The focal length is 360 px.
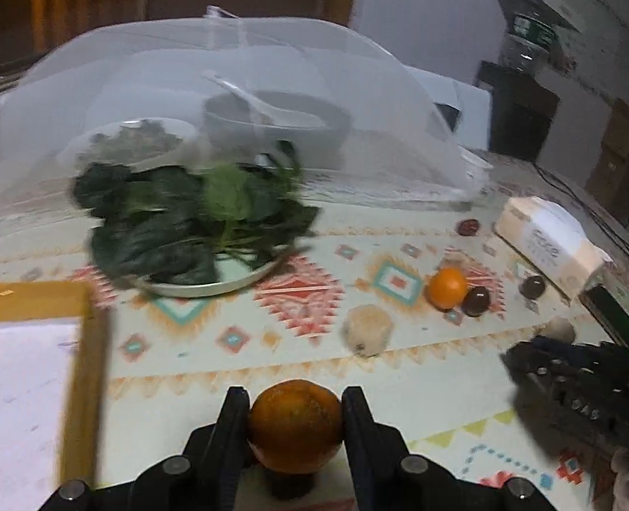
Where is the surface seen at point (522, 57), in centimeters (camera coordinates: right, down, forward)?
(95.4, -95.1, 125.5)

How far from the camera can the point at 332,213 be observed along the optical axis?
38.4cm

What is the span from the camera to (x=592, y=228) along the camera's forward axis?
0.55 m

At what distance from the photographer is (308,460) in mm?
101

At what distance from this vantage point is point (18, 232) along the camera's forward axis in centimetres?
29.0

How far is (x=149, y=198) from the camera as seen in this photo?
251 millimetres

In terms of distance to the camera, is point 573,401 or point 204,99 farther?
point 204,99

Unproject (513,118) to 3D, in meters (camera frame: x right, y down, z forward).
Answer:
(0.864, -0.625, 1.304)

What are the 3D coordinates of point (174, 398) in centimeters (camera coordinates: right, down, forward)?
(-8.6, 8.6, 19.3)

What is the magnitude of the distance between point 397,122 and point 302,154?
14.6 cm

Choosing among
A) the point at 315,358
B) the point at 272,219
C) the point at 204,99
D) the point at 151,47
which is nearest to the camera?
the point at 315,358

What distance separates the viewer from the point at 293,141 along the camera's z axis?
1.171 feet

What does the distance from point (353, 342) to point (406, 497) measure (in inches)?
6.72

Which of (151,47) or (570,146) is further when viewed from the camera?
(570,146)

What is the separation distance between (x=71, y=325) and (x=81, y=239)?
0.12 metres

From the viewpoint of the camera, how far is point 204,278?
0.25m

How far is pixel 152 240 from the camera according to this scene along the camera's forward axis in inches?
8.78

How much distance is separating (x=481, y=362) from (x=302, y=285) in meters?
0.16

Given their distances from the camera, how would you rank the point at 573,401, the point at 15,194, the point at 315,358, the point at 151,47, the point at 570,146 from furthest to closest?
the point at 570,146 → the point at 151,47 → the point at 15,194 → the point at 315,358 → the point at 573,401

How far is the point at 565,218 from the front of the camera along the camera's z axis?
1.240 feet

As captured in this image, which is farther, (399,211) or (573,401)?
(399,211)

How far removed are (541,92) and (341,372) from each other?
164.9cm

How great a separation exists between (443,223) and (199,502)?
0.41m
